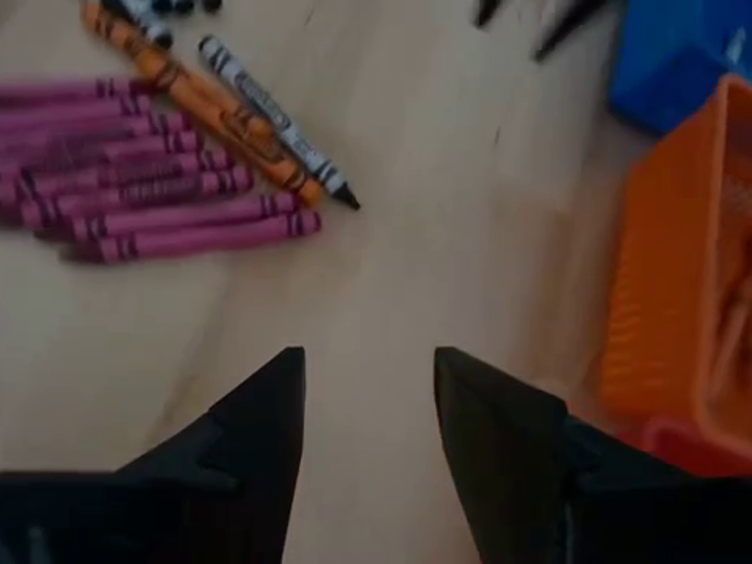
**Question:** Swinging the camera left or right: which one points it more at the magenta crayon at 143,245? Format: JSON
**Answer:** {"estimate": "left"}

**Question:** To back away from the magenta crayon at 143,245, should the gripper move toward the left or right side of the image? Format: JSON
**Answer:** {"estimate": "right"}

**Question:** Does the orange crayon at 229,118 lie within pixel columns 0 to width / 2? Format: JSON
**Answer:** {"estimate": "yes"}

